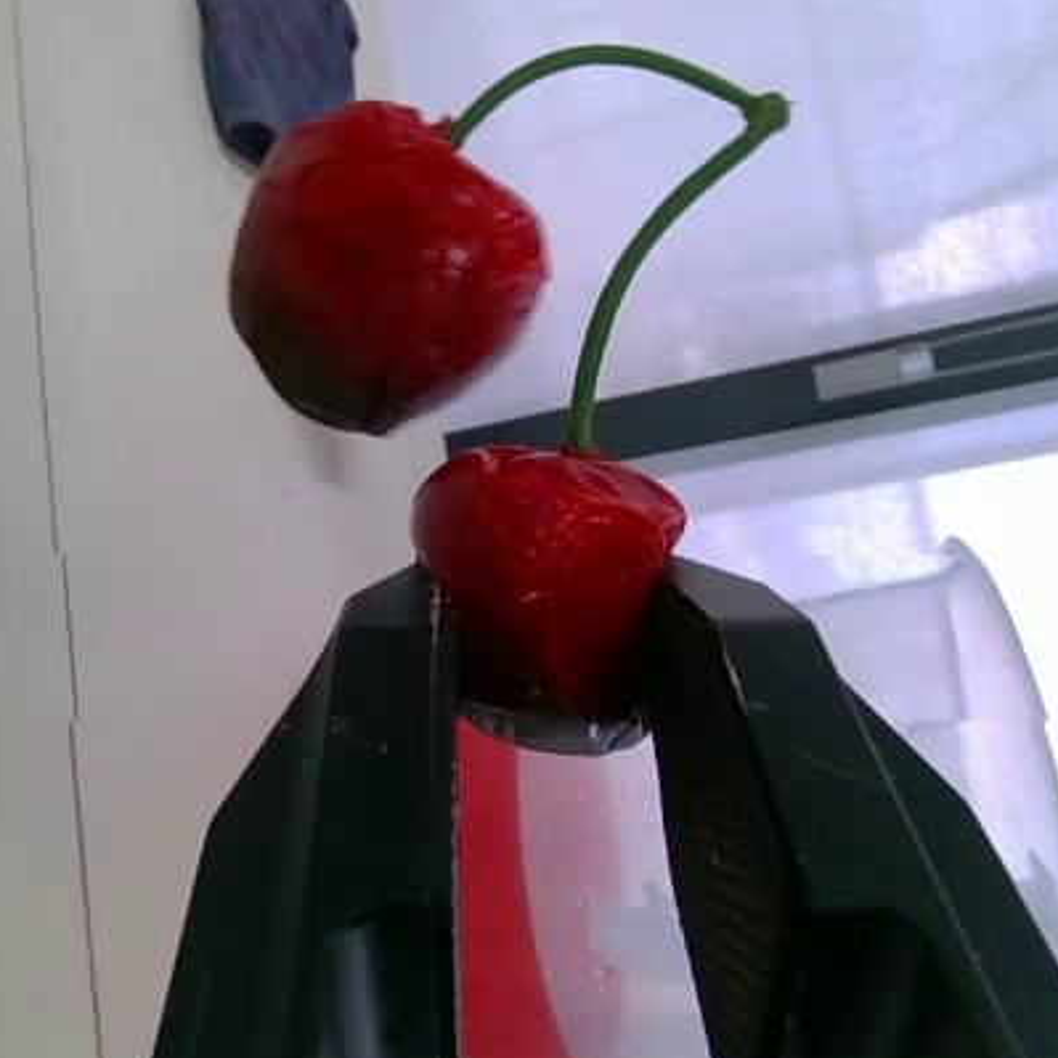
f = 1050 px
Input: how wide would u say the red cherry seen at (388, 266) is
No need to be exact.
Output: ~26 mm.
Input: I'd like the distance from the camera to the red cherry seen at (388, 266). No need to be exact.
Output: ~87 mm.
